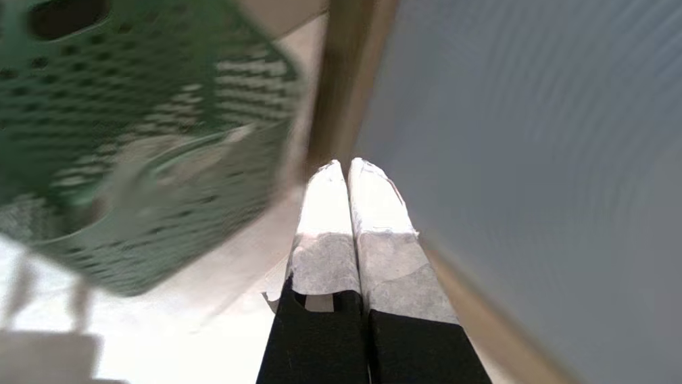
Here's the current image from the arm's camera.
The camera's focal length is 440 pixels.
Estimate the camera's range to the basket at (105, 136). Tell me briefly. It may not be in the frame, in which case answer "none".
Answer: Around 26.4 in.
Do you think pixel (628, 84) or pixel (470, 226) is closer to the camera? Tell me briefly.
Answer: Pixel (628, 84) is closer.
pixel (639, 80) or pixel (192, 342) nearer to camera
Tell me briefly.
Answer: Going with pixel (639, 80).
